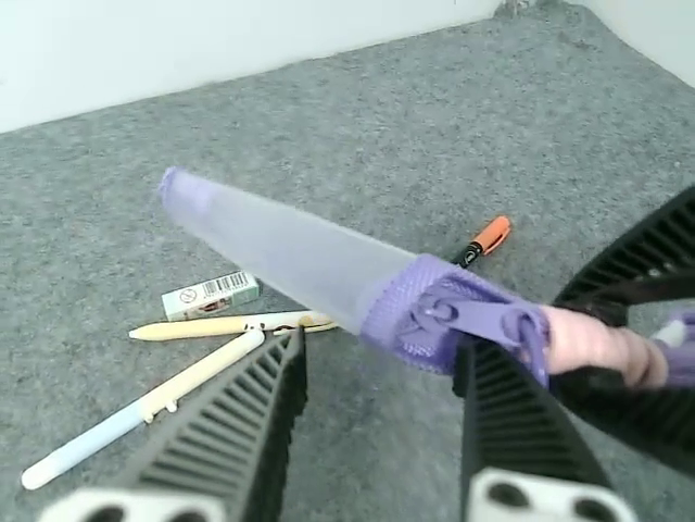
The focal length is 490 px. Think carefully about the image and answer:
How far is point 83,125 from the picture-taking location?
1.353 ft

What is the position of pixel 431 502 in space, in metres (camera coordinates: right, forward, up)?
(0.046, 0.268, -0.131)

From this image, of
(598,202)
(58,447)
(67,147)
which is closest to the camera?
(58,447)

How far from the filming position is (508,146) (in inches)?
18.20

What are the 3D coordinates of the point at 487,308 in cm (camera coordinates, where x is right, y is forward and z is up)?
(3.5, 12.2, -1.2)

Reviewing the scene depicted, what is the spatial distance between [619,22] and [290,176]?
503mm

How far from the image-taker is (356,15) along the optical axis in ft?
1.661

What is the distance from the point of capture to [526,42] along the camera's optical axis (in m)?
0.580

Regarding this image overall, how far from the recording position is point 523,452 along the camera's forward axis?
0.084m

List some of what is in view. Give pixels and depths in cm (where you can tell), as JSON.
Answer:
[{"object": "lavender translucent pouch", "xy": [294, 256]}, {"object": "small eraser", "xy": [212, 295], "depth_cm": 31.1}, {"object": "orange marker", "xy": [483, 240], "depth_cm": 37.4}]

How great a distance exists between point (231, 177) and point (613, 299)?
32.3cm

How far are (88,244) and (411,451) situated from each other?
25.4 cm

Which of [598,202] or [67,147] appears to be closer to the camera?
[67,147]

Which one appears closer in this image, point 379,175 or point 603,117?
point 379,175

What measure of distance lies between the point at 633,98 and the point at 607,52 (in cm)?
9.0

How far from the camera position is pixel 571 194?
432mm

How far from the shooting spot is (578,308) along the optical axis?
12.8 centimetres

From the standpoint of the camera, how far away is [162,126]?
0.422 m
